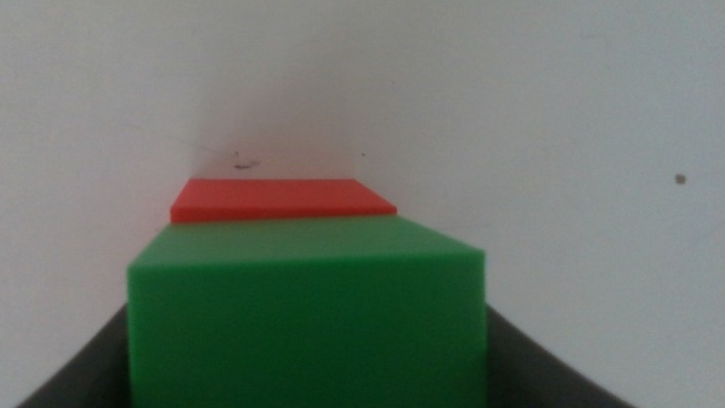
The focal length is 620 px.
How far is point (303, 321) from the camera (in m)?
0.096
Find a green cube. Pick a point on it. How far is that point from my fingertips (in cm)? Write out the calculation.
Where the fingertips would meet: pixel (310, 340), depth ≈ 11.9 cm
Green cube: pixel (306, 319), depth ≈ 9.6 cm
Ahead = object depth − fingertip depth = 9.6 − 11.9 = -2.3 cm
Right of the fingertips ≈ -0.1 cm
Down from the fingertips ≈ -0.9 cm
Straight-line distance = √(ahead² + right² + down²) = √((-2.3)² + (-0.1)² + (-0.9)²) = 2.5 cm
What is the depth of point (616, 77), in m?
0.180
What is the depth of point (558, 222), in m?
0.185
